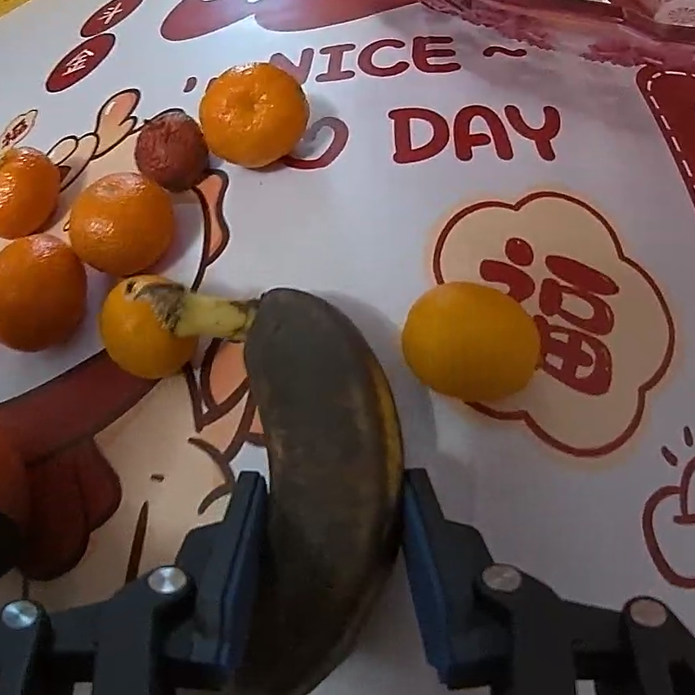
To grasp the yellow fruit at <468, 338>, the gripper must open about 3.6 cm.
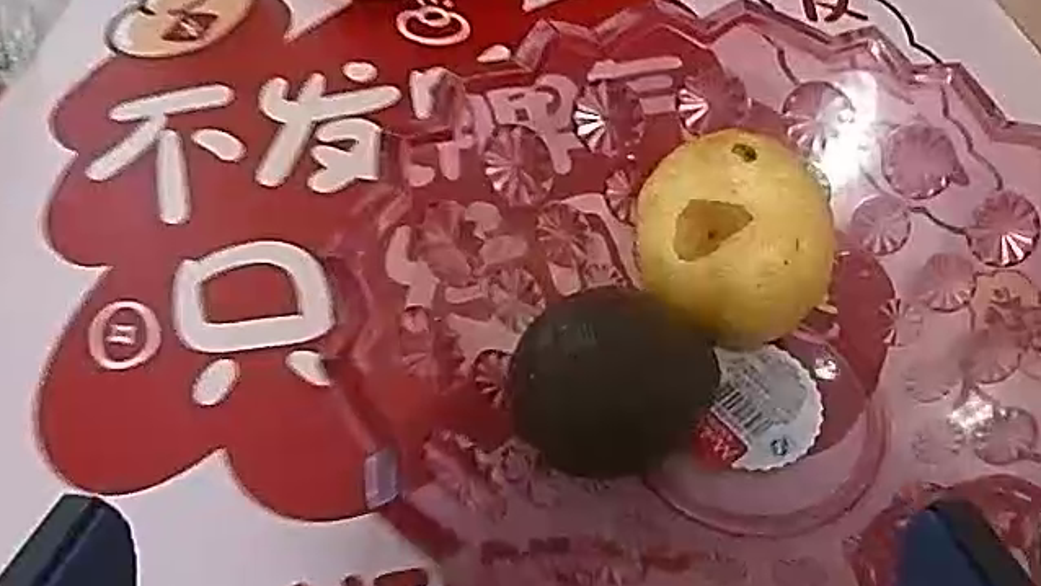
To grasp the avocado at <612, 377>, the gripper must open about 5.7 cm.
